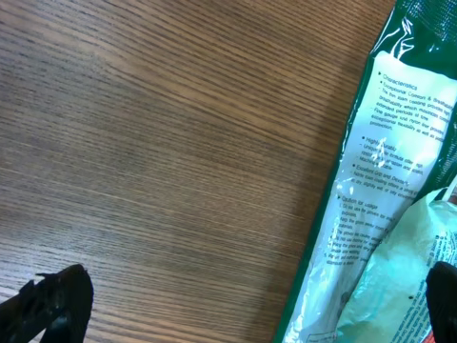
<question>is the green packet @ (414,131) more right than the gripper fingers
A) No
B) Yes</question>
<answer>B</answer>
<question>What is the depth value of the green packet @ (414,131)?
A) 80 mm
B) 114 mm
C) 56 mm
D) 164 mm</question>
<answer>D</answer>
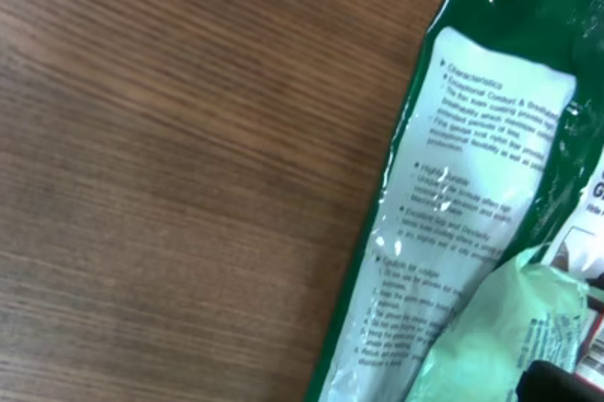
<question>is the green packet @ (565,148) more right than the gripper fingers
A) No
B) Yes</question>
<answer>B</answer>
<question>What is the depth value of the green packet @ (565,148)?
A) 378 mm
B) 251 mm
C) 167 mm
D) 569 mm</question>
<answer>C</answer>
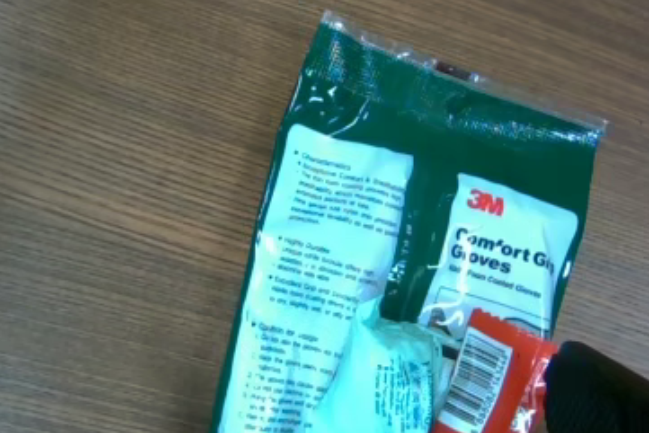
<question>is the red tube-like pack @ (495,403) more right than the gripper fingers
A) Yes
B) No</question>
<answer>A</answer>
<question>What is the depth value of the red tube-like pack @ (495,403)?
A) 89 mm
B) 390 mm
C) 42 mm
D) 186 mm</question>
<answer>D</answer>
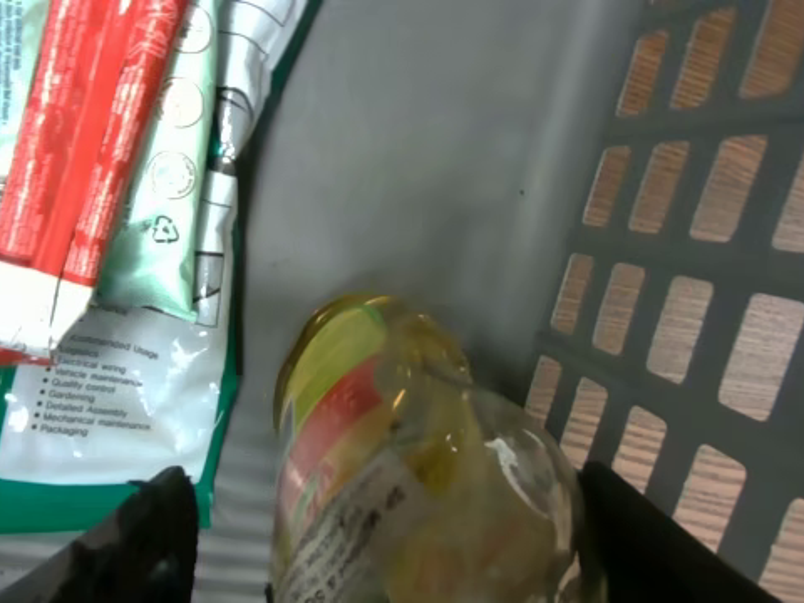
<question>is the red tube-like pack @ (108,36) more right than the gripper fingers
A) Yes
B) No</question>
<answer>B</answer>
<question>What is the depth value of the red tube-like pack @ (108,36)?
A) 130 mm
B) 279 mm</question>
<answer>A</answer>
